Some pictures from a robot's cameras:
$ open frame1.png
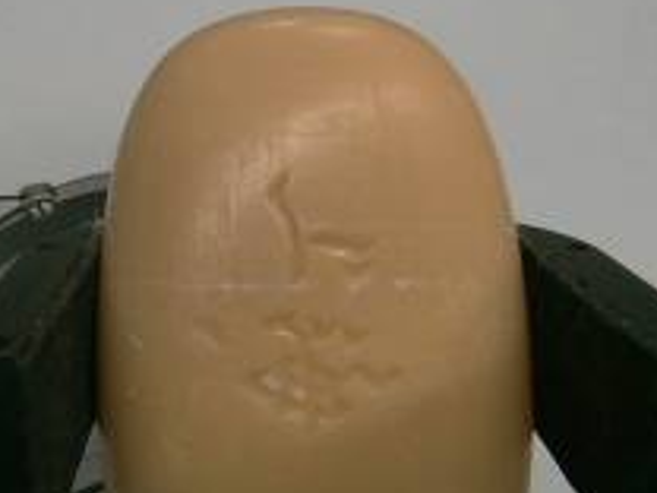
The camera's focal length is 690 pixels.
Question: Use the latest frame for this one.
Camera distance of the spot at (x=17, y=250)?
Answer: About 184 mm

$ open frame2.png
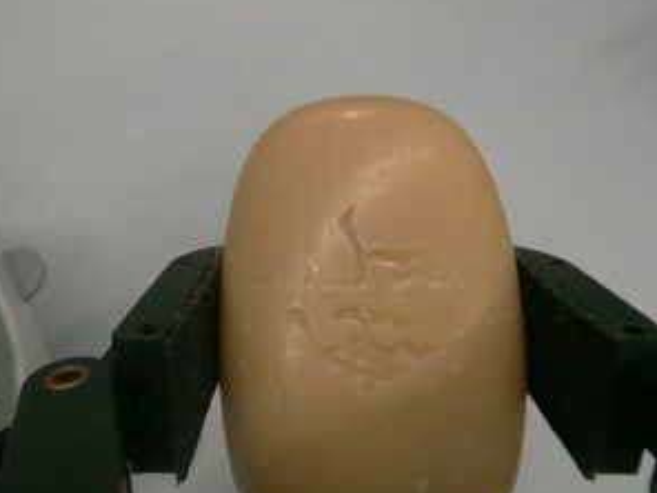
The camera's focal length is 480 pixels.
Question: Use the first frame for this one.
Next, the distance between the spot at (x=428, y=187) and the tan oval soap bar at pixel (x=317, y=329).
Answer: About 21 mm

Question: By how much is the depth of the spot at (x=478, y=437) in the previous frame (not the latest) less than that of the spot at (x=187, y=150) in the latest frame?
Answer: 158 mm

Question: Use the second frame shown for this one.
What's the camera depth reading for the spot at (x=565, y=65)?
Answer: About 301 mm

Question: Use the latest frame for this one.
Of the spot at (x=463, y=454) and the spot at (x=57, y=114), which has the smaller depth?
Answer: The spot at (x=463, y=454)

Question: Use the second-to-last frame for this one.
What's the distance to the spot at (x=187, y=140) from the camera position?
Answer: About 80 mm

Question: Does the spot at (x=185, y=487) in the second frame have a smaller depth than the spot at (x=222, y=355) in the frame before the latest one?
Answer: No

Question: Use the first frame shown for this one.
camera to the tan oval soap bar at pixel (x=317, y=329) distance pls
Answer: About 76 mm

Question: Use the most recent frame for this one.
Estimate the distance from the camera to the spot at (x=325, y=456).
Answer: About 71 mm

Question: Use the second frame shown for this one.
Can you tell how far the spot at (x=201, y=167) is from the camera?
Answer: About 232 mm

